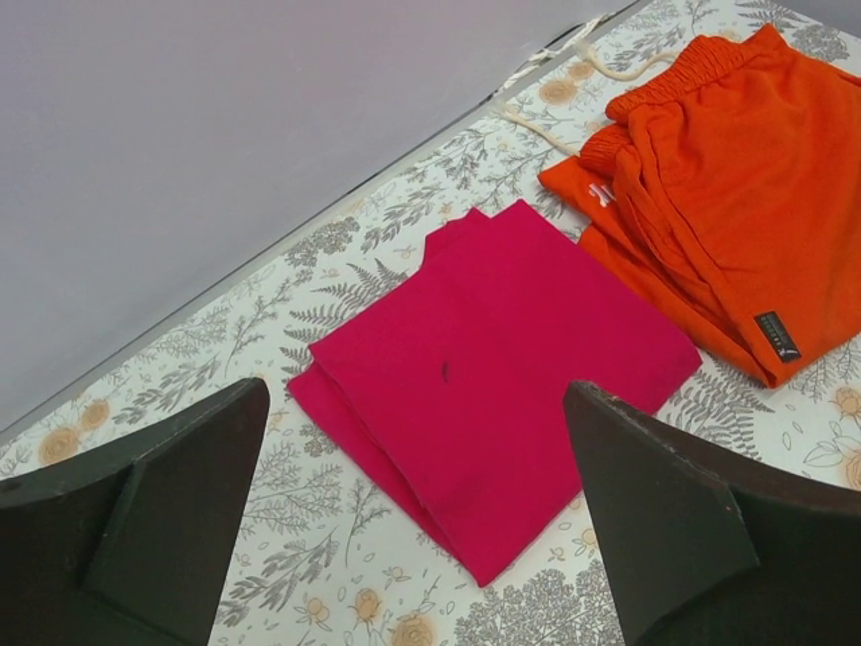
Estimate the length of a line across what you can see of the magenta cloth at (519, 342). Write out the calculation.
Physical size ≈ 25.3 cm
Endpoints: (379, 487), (598, 262)
Apparent size = √((598 - 379)² + (487 - 262)²) = 314 px
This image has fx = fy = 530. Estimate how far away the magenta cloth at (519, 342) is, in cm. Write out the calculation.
Distance = focal length · physical size / apparent size = 530 · 25.3 / 314 = 42.7 cm
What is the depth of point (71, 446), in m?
0.474
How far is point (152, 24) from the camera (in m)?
0.363
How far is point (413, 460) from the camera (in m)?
0.384
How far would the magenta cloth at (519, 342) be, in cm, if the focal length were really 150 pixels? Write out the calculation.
Distance = focal length · physical size / apparent size = 150 · 25.3 / 314 = 12.1 cm
